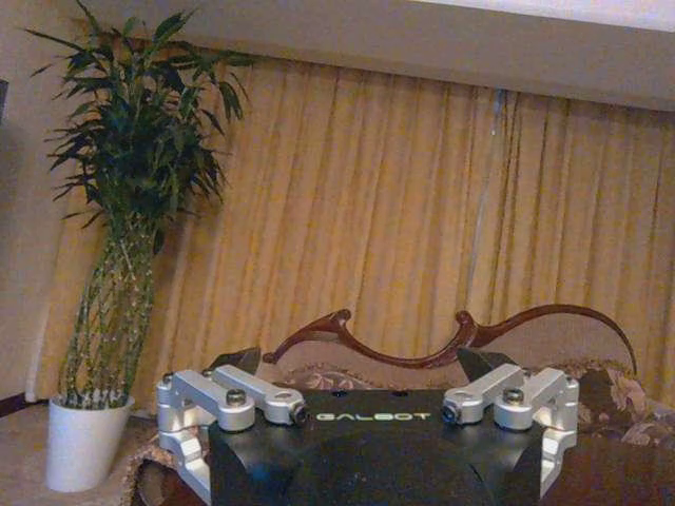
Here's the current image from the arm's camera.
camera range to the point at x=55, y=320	2465 millimetres.
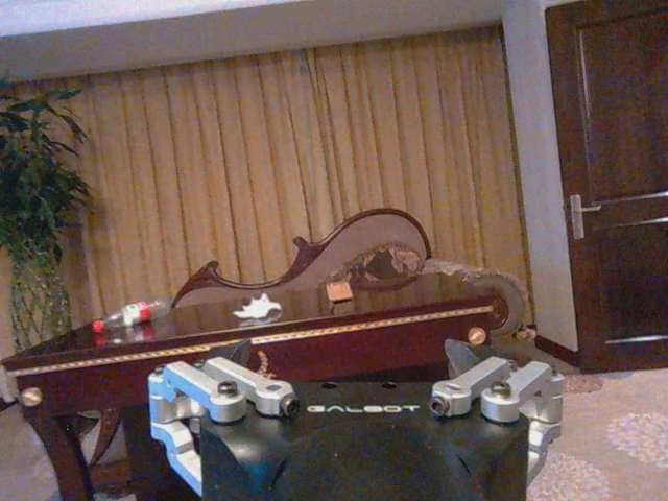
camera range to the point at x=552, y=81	2209 millimetres.
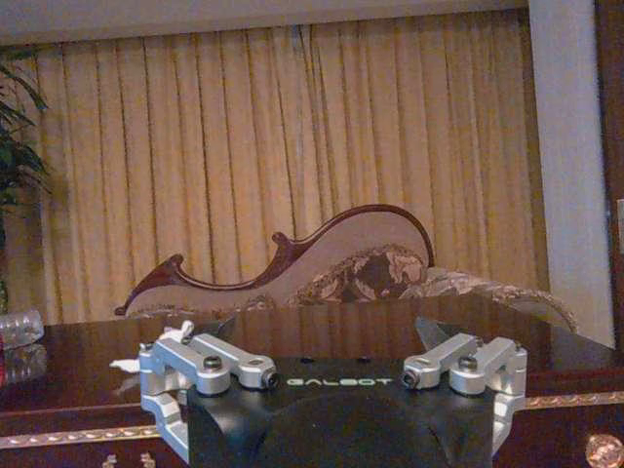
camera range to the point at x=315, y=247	2033 millimetres.
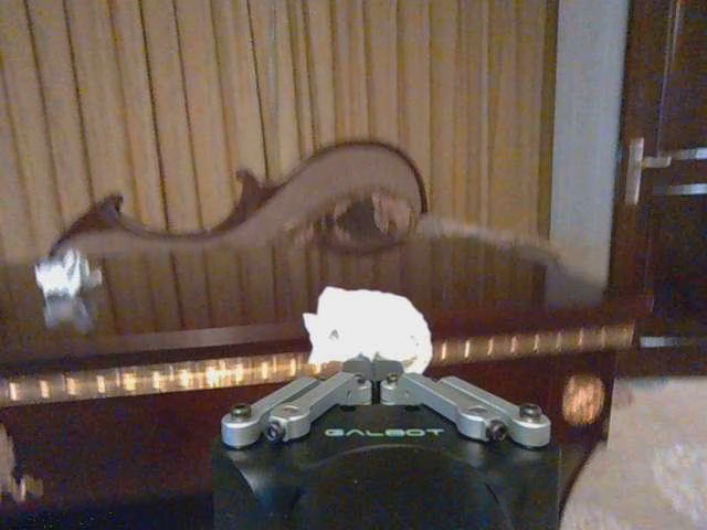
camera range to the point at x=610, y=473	1288 millimetres.
